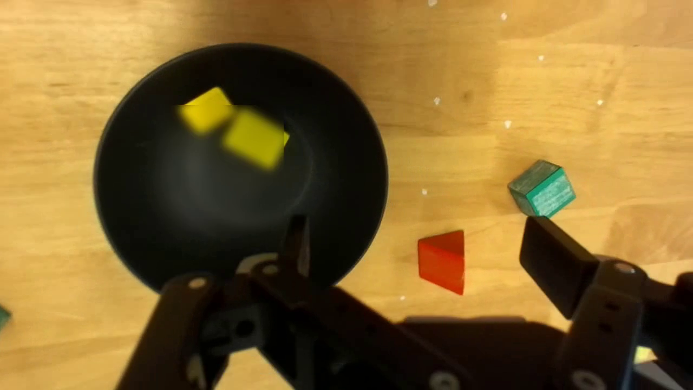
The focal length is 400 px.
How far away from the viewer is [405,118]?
0.319 m

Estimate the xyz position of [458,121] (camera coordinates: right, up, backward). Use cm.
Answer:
(9.2, 6.3, -33.2)

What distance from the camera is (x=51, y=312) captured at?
298 millimetres

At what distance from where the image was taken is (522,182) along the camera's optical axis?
36.0 centimetres

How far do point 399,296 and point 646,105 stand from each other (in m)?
0.297

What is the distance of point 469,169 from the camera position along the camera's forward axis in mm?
351

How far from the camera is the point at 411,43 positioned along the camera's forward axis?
11.78 inches

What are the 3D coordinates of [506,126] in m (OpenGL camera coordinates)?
(0.138, 0.062, -0.346)

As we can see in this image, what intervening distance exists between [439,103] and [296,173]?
12.9cm

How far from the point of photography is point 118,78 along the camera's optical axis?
0.847ft

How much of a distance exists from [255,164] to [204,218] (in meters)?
0.055

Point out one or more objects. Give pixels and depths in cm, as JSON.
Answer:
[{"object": "black bowl", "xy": [346, 162], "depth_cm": 28.8}]

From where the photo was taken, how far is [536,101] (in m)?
0.345

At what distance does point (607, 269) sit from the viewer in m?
0.115

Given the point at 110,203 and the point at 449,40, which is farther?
the point at 449,40

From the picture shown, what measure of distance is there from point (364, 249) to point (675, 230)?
0.405 metres

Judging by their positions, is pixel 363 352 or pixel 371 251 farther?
pixel 371 251

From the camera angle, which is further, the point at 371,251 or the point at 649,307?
the point at 371,251
